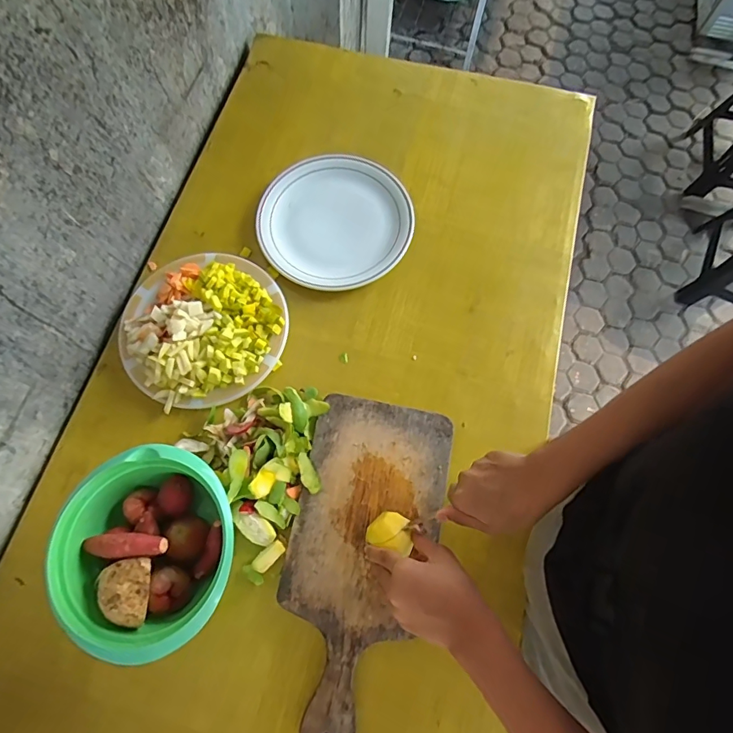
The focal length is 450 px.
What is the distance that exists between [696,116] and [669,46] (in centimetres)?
42.2

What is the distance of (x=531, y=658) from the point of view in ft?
1.532

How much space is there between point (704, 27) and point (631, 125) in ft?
2.278

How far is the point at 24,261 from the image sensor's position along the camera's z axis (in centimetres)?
47.2

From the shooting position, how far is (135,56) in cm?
56.2

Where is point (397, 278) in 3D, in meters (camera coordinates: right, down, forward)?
(0.045, -0.127, 0.655)

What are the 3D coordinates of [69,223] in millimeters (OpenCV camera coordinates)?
(-342, -164, 519)

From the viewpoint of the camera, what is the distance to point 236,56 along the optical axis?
2.667 ft

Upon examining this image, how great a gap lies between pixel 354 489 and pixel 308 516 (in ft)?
0.200

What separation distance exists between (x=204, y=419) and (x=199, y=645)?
0.255 metres

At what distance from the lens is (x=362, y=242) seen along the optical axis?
0.674 m

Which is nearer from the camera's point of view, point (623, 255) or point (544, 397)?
point (544, 397)

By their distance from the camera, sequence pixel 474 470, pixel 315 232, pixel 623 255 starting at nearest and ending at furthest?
pixel 474 470
pixel 315 232
pixel 623 255

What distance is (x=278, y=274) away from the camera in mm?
643

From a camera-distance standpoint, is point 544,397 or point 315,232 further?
point 315,232

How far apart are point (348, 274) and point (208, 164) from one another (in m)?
0.323

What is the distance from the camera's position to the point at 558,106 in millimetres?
763

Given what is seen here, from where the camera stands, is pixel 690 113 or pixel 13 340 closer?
pixel 13 340

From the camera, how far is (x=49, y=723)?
46.8 cm

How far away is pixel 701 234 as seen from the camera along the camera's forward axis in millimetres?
1628

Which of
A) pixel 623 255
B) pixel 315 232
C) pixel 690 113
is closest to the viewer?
pixel 315 232

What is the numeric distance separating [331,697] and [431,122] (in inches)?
32.40

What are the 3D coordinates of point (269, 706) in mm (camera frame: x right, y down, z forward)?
(-105, 367, 488)
